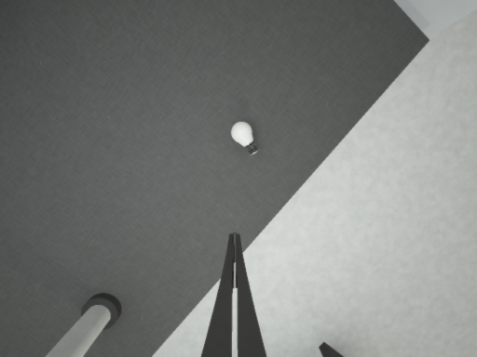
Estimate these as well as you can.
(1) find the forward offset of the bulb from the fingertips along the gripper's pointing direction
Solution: About 0.30 m.
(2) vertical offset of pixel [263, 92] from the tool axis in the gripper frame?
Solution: 0.08 m up.
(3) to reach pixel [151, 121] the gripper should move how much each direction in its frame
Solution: 0.20 m left, 0.02 m up, 0.35 m forward.
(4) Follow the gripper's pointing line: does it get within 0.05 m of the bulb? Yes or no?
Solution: Yes.
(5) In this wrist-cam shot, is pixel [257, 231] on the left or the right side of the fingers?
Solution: Right.
